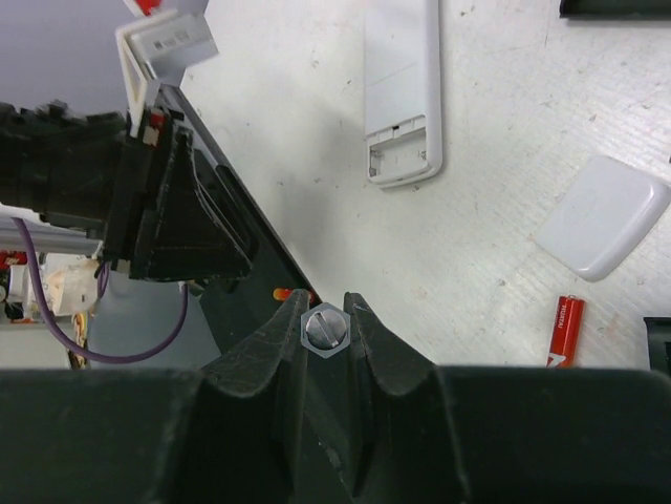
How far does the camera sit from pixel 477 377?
3.4 centimetres

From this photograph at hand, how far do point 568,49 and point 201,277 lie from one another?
0.255m

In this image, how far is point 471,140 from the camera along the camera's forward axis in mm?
236

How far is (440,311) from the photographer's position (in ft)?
0.790

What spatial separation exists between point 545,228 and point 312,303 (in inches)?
7.19

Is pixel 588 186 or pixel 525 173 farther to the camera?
pixel 525 173

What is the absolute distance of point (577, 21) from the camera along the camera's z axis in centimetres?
19.8

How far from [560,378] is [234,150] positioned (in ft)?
1.478

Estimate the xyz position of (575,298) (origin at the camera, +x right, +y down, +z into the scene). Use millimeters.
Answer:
(110, 22, 185)

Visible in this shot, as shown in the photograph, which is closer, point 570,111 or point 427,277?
point 570,111

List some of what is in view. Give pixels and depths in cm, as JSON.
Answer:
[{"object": "white remote", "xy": [403, 96], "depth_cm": 25.5}]

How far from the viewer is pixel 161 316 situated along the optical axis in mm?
556

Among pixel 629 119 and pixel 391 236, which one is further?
pixel 391 236

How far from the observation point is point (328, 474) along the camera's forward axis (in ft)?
0.962

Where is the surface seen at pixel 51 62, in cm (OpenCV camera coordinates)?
(-37.2, -24.8, 53.9)

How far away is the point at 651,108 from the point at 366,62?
0.170 m

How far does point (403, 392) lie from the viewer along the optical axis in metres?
0.042

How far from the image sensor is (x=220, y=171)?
0.461m
